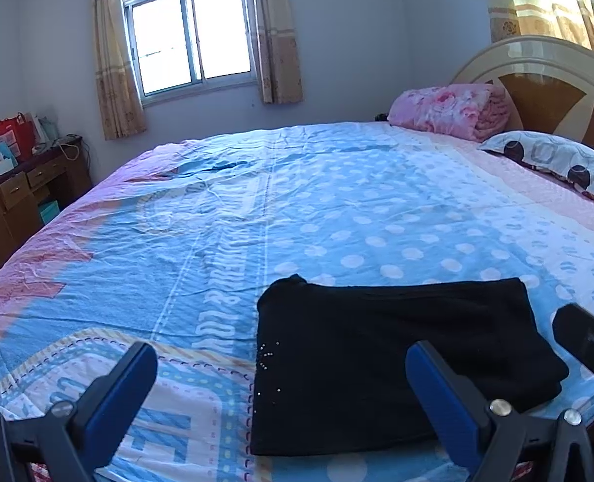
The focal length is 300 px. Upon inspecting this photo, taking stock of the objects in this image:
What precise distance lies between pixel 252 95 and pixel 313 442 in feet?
7.764

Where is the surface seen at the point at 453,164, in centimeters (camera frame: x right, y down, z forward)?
(44.8, -22.4, 75.8)

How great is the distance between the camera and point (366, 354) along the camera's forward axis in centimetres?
23.5

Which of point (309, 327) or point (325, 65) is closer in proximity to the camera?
point (309, 327)

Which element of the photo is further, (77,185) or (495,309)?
(77,185)

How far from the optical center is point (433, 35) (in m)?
1.613

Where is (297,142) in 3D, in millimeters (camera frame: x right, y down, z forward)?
(5, -381, 1121)

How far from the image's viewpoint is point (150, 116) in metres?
2.088

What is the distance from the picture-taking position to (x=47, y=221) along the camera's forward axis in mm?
1611

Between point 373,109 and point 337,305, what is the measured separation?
2387mm

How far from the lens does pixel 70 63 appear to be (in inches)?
66.94

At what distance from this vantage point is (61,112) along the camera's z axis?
1.878 meters

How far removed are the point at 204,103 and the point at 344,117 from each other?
1.125 metres

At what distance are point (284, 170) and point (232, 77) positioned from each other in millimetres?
1769

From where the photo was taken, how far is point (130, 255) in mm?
460

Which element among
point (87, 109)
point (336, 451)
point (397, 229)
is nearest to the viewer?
point (336, 451)

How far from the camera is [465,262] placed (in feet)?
1.204

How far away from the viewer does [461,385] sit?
74mm

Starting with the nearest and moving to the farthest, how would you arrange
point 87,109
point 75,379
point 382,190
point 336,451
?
point 336,451, point 75,379, point 382,190, point 87,109

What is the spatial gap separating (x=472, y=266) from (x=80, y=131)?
285.6 centimetres

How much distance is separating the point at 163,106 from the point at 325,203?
213.1 cm

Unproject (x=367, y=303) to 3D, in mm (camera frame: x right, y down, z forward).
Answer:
(65, 57, 269)

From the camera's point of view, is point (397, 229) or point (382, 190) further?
point (382, 190)
